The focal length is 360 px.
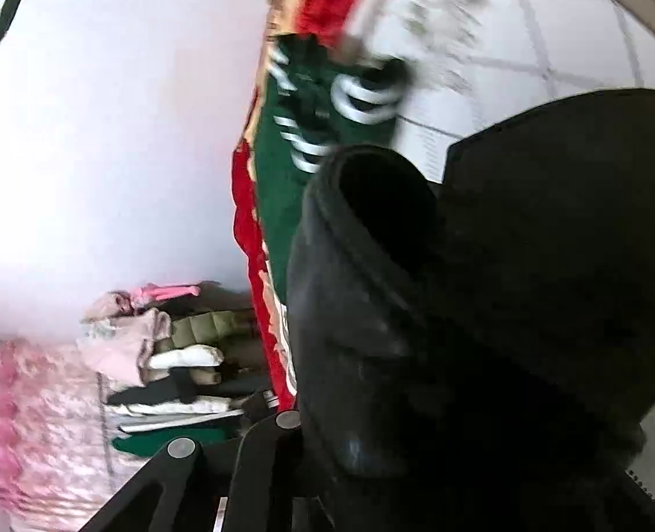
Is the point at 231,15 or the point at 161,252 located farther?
the point at 161,252

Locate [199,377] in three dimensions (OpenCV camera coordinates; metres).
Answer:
(-0.689, 0.581, 1.761)

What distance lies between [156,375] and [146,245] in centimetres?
68.4

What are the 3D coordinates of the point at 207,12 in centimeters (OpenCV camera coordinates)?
(-40.9, -77.0, 87.5)

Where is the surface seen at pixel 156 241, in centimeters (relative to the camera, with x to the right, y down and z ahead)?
(-89.4, -11.9, 172.3)

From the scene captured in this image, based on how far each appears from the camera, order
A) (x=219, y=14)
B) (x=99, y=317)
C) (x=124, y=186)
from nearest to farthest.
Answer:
(x=219, y=14) → (x=124, y=186) → (x=99, y=317)

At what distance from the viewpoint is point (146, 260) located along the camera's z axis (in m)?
1.82

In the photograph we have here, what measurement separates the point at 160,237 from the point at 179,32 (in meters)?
1.06

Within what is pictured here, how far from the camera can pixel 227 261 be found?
2.03m

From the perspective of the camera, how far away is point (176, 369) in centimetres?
173.0

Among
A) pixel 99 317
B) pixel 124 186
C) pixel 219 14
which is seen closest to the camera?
pixel 219 14

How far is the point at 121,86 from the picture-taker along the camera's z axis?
3.260 feet

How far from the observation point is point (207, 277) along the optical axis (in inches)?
83.14

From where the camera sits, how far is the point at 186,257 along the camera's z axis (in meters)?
1.90

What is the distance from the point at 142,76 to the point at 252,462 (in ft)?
4.29

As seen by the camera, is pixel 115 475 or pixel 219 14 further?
pixel 115 475

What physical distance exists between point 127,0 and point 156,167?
0.71 meters

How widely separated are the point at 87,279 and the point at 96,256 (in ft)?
0.84

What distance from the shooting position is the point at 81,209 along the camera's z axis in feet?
4.52

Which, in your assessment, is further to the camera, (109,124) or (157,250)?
(157,250)

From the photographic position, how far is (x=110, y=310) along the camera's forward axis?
1.90m

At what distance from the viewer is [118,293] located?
197.5 cm

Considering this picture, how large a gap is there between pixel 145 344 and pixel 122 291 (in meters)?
0.47
